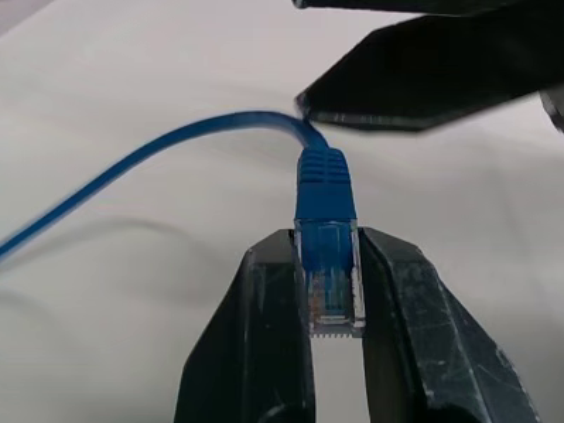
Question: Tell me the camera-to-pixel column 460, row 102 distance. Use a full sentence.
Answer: Looking through the camera, pixel column 460, row 102 is about 5.2 inches away.

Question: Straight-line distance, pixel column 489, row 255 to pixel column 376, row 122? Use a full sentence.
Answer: From pixel column 489, row 255 to pixel column 376, row 122 it is 5.6 inches.

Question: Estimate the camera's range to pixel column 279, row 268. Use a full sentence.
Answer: The camera sees pixel column 279, row 268 at a depth of 3.1 inches.

